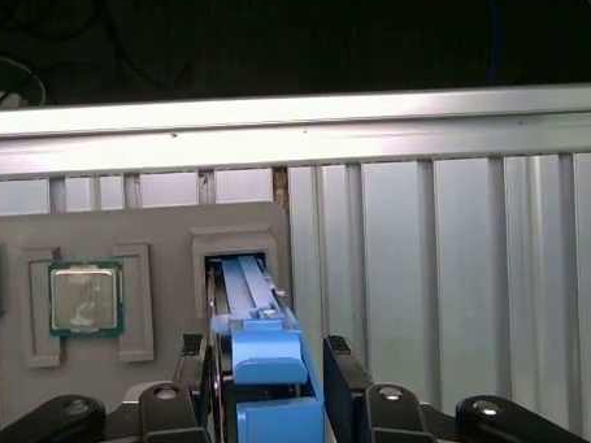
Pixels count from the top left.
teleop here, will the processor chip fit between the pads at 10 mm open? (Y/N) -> N
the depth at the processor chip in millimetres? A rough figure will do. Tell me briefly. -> I'd say 253 mm.
